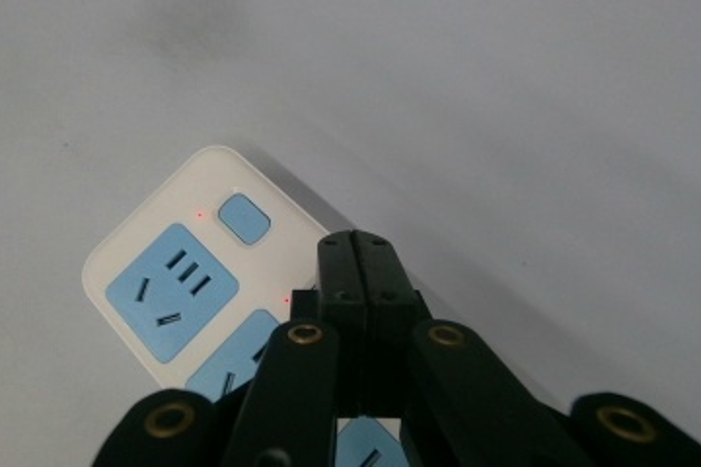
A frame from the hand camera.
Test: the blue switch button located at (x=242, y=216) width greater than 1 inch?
No.
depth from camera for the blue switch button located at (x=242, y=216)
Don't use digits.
Five inches.
